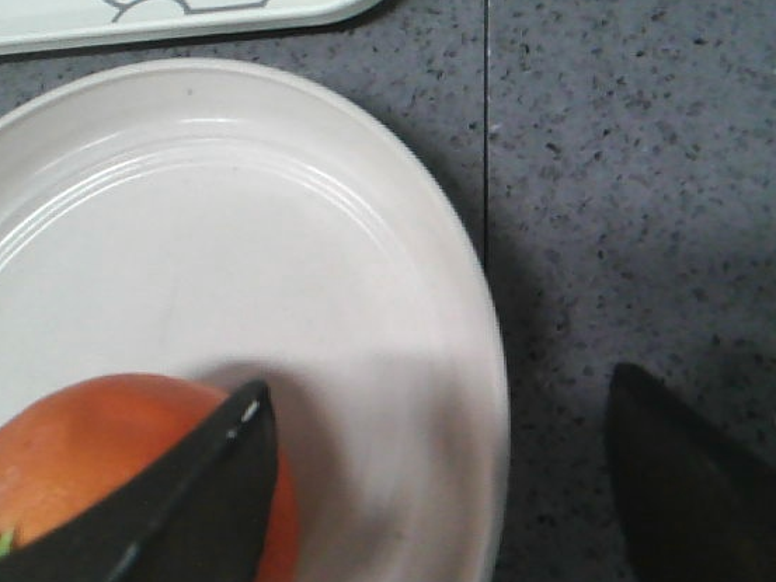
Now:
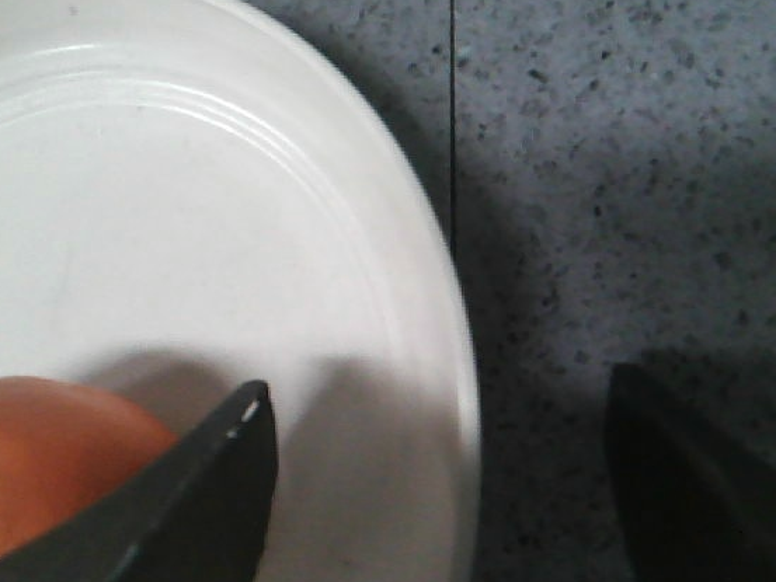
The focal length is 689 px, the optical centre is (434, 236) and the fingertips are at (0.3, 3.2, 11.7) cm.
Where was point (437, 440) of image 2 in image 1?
[474, 431]
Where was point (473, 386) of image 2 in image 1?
[503, 385]
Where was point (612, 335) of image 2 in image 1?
[612, 354]
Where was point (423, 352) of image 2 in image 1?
[462, 362]
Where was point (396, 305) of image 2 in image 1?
[441, 324]
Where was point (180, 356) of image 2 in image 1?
[265, 366]
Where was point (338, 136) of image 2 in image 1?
[399, 192]
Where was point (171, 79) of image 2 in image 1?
[263, 146]
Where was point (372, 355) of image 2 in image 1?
[421, 366]
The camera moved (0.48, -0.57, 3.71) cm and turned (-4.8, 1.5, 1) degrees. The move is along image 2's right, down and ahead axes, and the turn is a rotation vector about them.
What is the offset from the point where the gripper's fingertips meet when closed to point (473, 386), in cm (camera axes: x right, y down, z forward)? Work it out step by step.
Match in image 1: (503, 385)
Lens distortion: small
Without the rotation = (503, 385) rotated by (4.8, -1.5, -1) degrees = (486, 324)
Disparity in y = 324 - 386 = -62 px
Pixels from centre = 324 - 236 = 88 px
Depth = (focal length * move down - pixels from centre * move ahead) / disparity = (689 * (-0.57) - 88 * 3.71) / (-62) = (-392.73 - 326.48) / (-62) = -719.21 / (-62) = 11.6 cm
Right of the camera = (x - centre x) * depth / focal length = (473 - 434) * 11.6 / 689 = 0.7 cm
Down from the camera = (y - centre y) * depth / focal length = (386 - 236) * 11.6 / 689 = 2.5 cm
From the fingertips = (right, down, depth) - fingertips = (0.7, 2.5, 11.6) - (0.3, 3.2, 11.7) = (0.4, -0.7, -0.1) cm
Between the fingers? yes
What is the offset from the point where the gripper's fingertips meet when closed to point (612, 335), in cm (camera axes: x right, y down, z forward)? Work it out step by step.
Match in image 1: (612, 354)
Lens distortion: small
Without the rotation = (612, 354) rotated by (4.8, -1.5, -1) degrees = (593, 292)
Disparity in y = 292 - 335 = -43 px
Pixels from centre = 292 - 236 = 56 px
Depth = (focal length * move down - pixels from centre * move ahead) / disparity = (689 * (-0.57) - 56 * 3.71) / (-43) = (-392.73 - 207.76) / (-43) = -600.49 / (-43) = 14.0 cm
Right of the camera = (x - centre x) * depth / focal length = (612 - 434) * 14.0 / 689 = 3.6 cm
Down from the camera = (y - centre y) * depth / focal length = (335 - 236) * 14.0 / 689 = 2.0 cm
From the fingertips = (right, down, depth) - fingertips = (3.6, 2.0, 14.0) - (0.3, 3.2, 11.7) = (3.3, -1.2, 2.3) cm
Between the fingers? no
